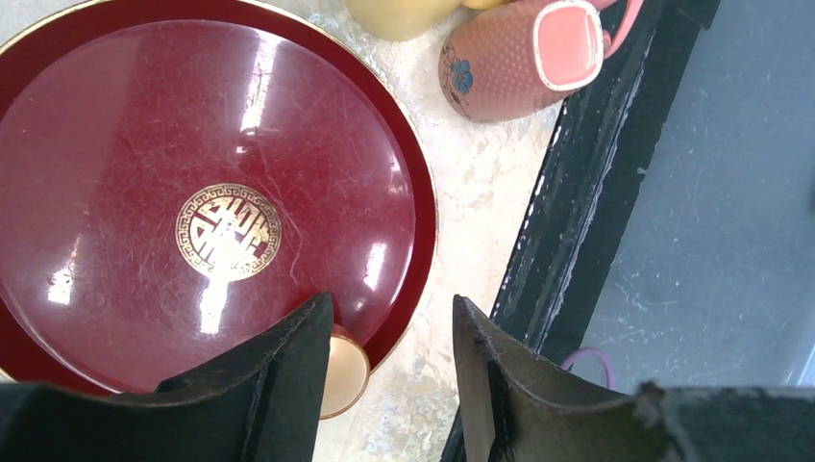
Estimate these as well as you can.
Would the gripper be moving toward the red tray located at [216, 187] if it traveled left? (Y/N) Y
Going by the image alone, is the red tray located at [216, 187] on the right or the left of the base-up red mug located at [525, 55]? left
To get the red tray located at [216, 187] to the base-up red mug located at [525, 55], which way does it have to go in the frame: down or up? up
